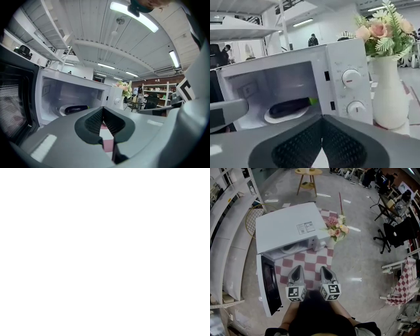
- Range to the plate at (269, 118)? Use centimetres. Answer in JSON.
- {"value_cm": 36.1}
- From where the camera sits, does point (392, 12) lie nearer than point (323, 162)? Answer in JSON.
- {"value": true}
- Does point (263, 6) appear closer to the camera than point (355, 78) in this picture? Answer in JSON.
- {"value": false}
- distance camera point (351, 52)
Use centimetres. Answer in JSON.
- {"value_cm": 21.5}
